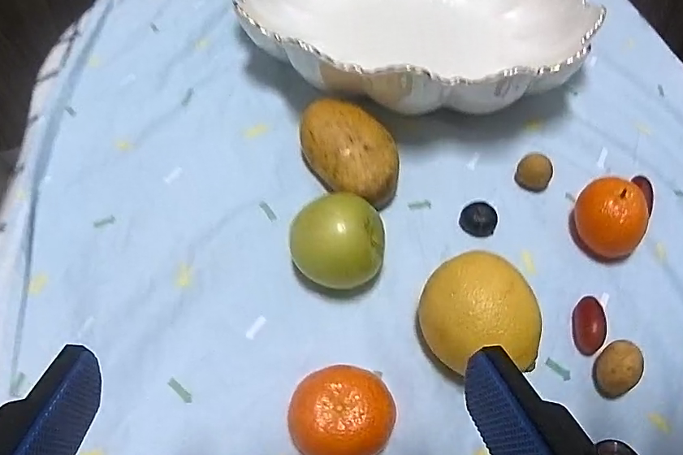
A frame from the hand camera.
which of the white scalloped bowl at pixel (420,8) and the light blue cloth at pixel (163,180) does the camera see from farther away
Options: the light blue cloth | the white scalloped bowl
the white scalloped bowl

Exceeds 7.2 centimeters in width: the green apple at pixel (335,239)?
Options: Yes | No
No

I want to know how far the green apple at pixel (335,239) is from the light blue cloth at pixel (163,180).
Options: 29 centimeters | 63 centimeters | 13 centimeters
13 centimeters

